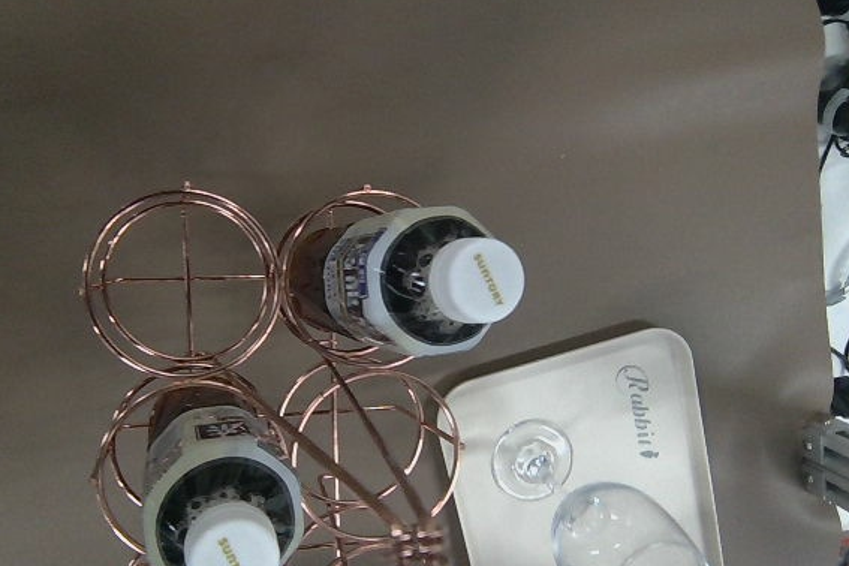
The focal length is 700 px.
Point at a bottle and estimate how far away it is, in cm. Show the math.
Pixel: (409, 283)
Opposite edges: (397, 210), (416, 355)
Span in the image = √((416 - 397)² + (355 - 210)²) = 146 px
Real span ≈ 6.6 cm
Depth = focal length × real span / span in the image = 700 × 6.6 / 146 = 31.6 cm
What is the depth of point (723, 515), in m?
0.616
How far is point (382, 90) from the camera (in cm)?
49.5
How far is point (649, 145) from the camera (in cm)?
53.1
